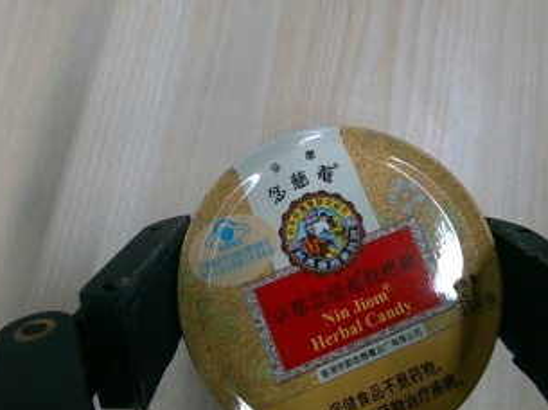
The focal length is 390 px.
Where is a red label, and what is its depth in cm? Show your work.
Pixel: (326, 310)
Edge pixels: (270, 330), (424, 266)
Span in pixels = √((424 - 270)² + (330 - 266)²) = 167 px
Actual span ≈ 3.4 cm
Distance from the camera = focal length · actual span / span in pixels = 390 · 3.4 / 167 = 7.9 cm
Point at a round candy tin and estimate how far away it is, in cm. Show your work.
Pixel: (342, 294)
Edge pixels: (180, 279), (498, 279)
Span in pixels = 498 - 180 = 318 px
Actual span ≈ 6.5 cm
Distance from the camera = focal length · actual span / span in pixels = 390 · 6.5 / 318 = 8.0 cm
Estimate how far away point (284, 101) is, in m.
0.125
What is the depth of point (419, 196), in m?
0.081
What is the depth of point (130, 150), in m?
0.119
